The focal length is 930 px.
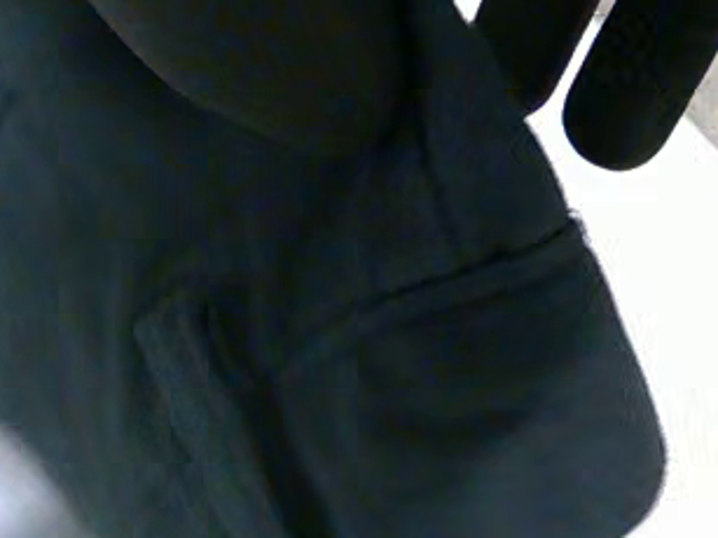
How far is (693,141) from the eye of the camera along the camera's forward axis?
0.66 metres

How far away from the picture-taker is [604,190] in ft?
1.72

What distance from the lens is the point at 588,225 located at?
0.49 m

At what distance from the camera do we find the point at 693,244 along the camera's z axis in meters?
0.55

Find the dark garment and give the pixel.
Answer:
(228, 319)
